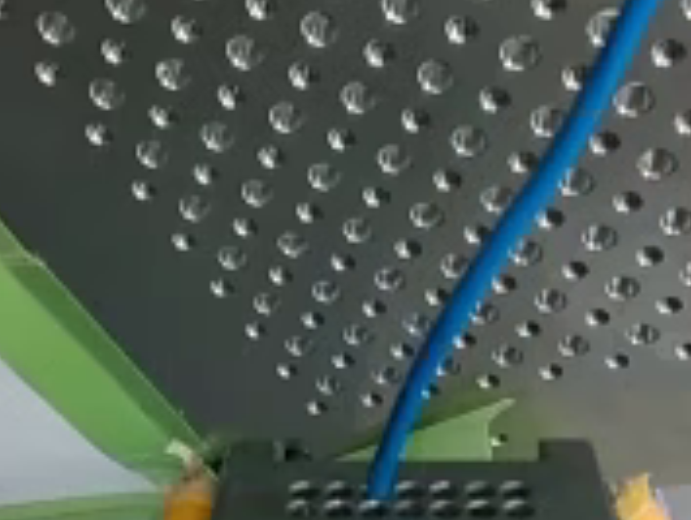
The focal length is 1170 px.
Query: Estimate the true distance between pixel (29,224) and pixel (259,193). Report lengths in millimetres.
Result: 71 millimetres
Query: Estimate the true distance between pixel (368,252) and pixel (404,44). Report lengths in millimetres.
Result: 70 millimetres
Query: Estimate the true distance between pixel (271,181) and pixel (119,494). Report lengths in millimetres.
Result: 202 millimetres
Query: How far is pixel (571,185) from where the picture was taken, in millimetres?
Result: 295 millimetres
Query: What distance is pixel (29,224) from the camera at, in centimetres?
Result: 34 centimetres
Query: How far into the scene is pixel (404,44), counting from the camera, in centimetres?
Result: 27 centimetres
